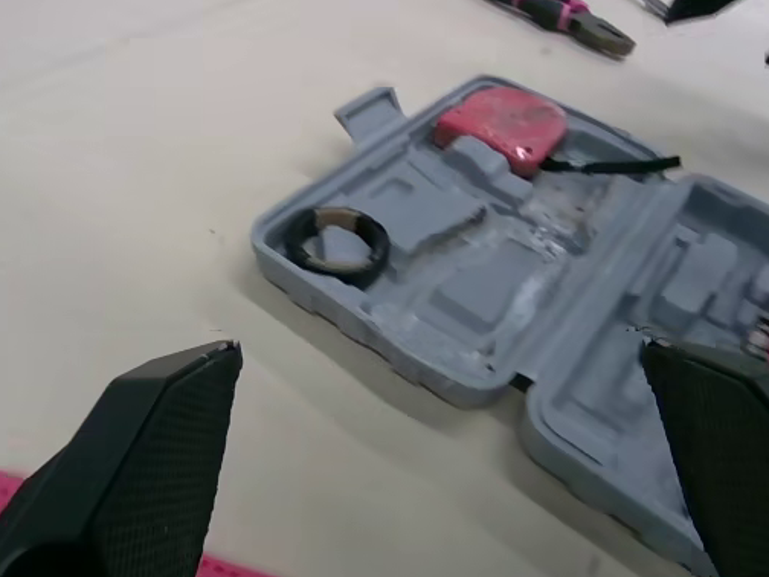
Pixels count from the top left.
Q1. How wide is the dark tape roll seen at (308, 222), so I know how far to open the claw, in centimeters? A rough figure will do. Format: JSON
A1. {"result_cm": 4}

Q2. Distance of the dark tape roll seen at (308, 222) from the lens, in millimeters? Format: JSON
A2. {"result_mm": 253}

